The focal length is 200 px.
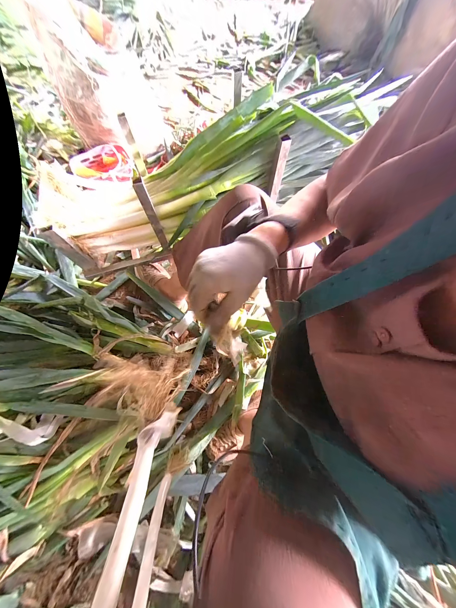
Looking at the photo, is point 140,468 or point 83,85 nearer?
point 140,468

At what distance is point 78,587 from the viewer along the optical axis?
501 mm

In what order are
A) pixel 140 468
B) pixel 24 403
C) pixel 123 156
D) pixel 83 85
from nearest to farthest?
pixel 140 468 → pixel 24 403 → pixel 83 85 → pixel 123 156

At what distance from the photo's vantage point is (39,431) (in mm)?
556

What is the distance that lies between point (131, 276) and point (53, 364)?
38.4cm

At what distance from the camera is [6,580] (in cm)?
47.9

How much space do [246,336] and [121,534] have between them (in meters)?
0.49

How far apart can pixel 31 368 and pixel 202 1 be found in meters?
2.87

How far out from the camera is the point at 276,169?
1.682 feet

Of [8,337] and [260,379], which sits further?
[8,337]

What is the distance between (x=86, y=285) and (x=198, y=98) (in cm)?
153.9

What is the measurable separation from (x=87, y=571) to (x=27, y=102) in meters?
2.46

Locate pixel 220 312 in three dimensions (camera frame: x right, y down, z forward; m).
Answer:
(-0.009, 0.011, 0.246)

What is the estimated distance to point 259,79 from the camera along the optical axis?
5.100ft

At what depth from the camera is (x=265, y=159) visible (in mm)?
504

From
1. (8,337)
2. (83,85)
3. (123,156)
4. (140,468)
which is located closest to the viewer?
(140,468)

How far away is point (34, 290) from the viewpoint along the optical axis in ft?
2.54

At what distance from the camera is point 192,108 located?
133.8cm

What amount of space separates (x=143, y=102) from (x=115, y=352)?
1.32 metres

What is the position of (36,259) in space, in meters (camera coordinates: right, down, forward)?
(-0.804, -0.187, 0.826)

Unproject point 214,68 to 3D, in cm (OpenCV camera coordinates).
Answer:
(-10.3, -186.7, 156.5)

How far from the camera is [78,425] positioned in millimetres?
589

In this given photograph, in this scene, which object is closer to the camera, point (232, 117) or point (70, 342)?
point (232, 117)
